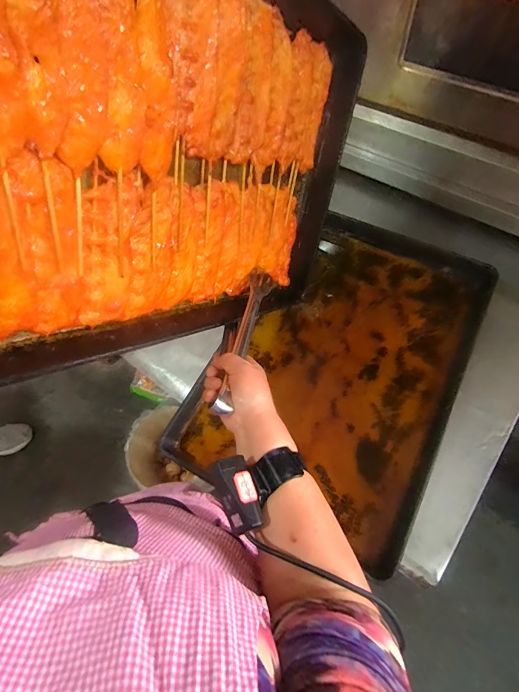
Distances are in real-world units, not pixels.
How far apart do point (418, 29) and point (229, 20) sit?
1.597ft

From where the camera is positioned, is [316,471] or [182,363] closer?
[316,471]

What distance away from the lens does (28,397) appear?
1.43 metres

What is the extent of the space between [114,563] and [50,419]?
1400mm

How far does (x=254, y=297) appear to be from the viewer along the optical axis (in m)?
0.54

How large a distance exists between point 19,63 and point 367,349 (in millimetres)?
608

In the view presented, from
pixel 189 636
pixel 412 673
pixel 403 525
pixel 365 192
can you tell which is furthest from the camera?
pixel 412 673

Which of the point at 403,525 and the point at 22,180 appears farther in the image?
the point at 403,525

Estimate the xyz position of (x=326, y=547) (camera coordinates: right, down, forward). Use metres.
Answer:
(0.061, 0.183, 0.329)

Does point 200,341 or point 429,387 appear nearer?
point 429,387

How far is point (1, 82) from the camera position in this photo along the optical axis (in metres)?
0.26

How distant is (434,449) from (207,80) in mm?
580

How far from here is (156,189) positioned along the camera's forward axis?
397 millimetres

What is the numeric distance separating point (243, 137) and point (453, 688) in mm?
1404

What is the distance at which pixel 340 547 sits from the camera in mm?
340

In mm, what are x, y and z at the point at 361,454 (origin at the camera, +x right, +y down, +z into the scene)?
(169, 180, 604)

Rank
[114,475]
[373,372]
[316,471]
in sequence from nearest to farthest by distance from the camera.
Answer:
[316,471], [373,372], [114,475]

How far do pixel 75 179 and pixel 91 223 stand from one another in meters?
0.04

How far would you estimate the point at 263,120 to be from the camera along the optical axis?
46.9cm

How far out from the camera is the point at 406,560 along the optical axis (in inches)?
21.44

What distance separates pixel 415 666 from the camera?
3.558ft

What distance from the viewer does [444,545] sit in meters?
0.54

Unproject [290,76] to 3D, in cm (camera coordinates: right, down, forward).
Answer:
(4.0, -35.3, 47.5)
